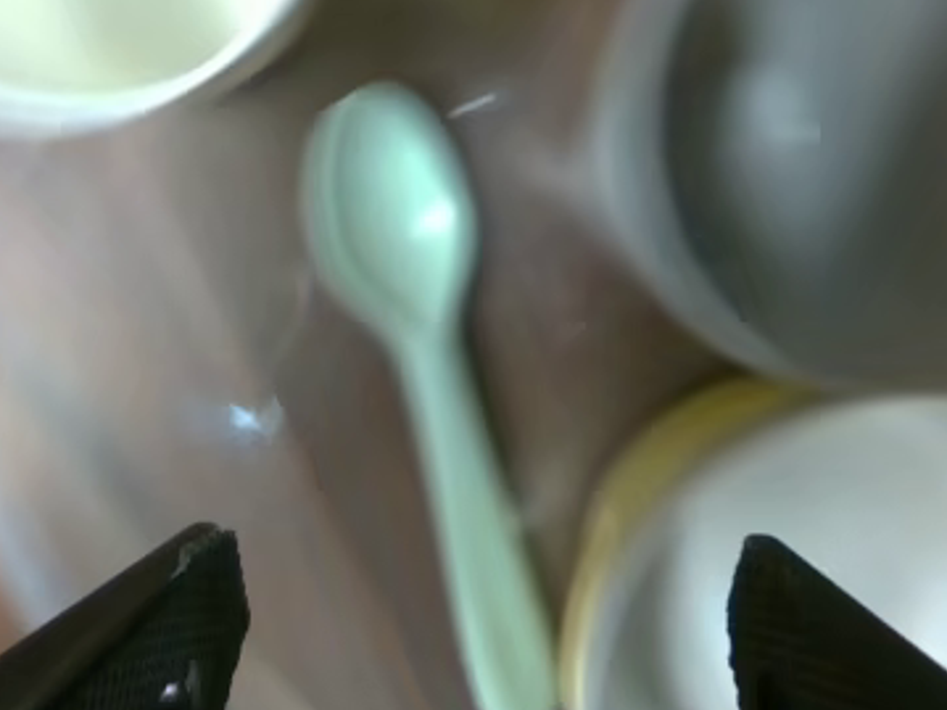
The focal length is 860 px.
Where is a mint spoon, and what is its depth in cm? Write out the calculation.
Position in the image: (391, 220)
Opposite edges: (366, 89), (475, 702)
Apparent span = sqrt((475 - 366)^2 + (702 - 89)^2) = 623 px
Real span ≈ 15.6 cm
Distance from the camera = focal length * real span / apparent span = 860 * 15.6 / 623 = 21.5 cm
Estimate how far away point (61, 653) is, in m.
0.064
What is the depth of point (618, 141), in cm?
20.3
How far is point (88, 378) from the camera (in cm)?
20.2
